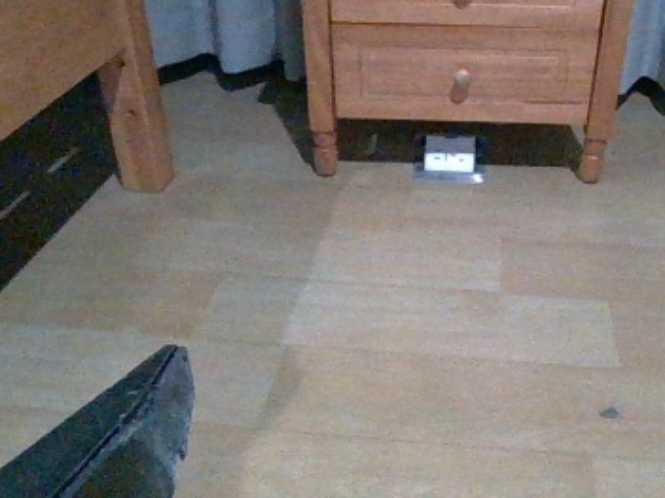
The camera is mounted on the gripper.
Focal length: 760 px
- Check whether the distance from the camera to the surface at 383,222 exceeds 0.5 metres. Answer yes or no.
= Yes
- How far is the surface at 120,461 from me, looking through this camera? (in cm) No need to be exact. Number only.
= 8
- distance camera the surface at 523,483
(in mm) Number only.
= 703
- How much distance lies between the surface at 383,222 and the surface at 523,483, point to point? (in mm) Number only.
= 479
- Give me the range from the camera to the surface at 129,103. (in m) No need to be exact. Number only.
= 1.08
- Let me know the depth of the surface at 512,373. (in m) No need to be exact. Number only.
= 0.83
